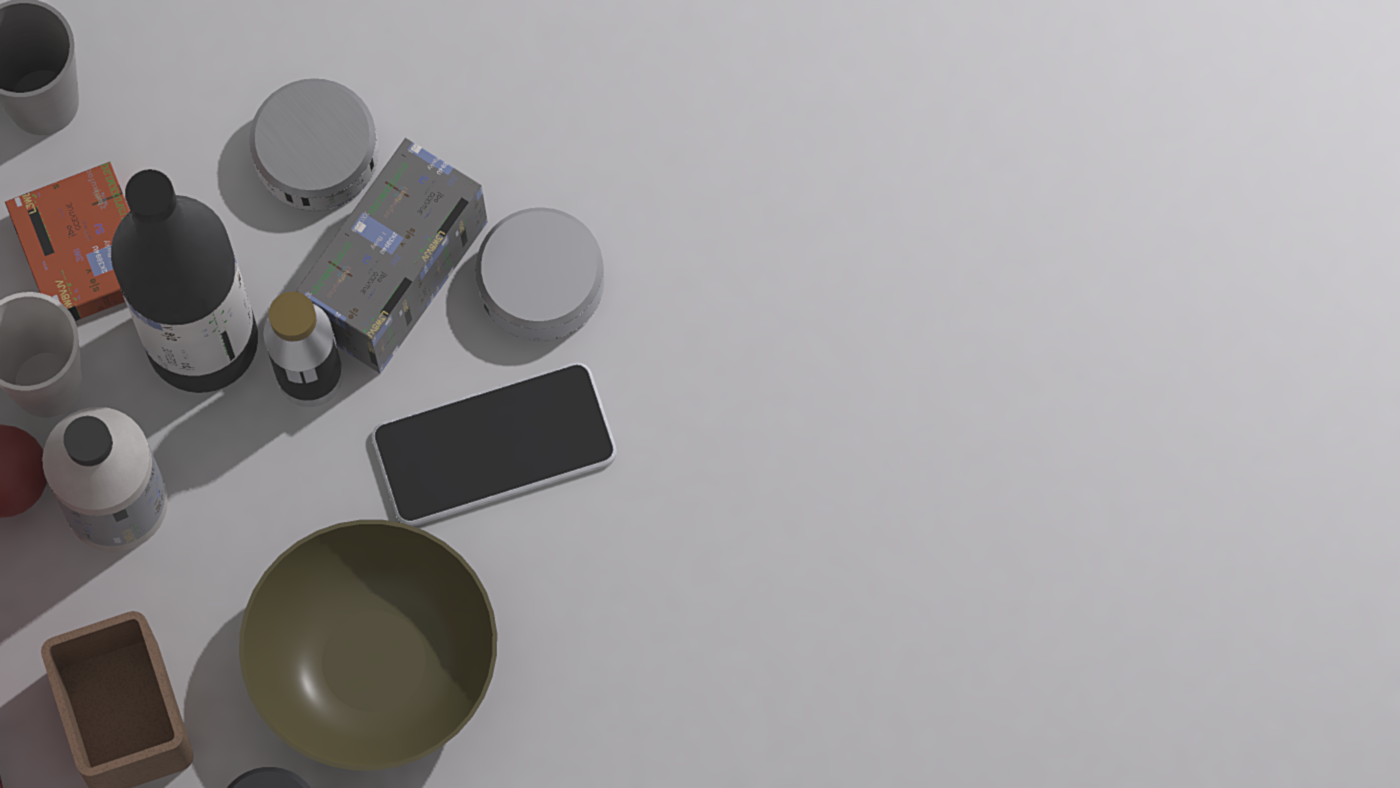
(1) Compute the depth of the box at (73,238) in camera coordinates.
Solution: 3.43 meters
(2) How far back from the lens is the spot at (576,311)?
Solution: 3.41 meters
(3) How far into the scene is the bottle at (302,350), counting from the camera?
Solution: 3.32 meters
